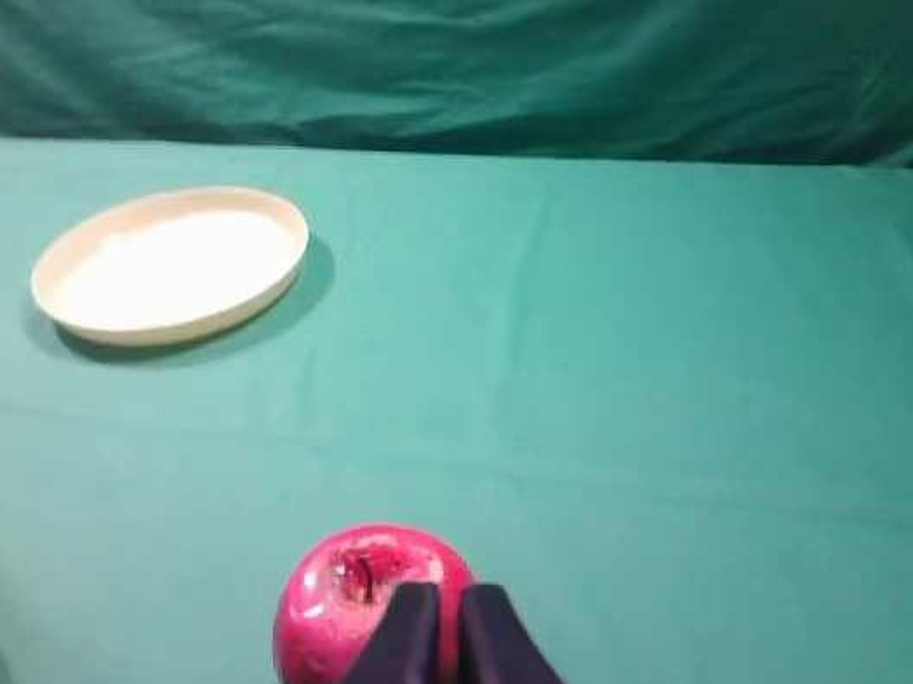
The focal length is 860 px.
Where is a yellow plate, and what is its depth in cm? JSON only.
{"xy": [169, 261], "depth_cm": 61.6}
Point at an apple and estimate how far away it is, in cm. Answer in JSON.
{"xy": [353, 613], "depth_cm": 29.7}
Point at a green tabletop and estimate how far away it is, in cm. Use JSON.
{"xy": [670, 437], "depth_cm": 44.5}
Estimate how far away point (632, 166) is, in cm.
67.4
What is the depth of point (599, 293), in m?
0.548
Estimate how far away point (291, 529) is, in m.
0.419
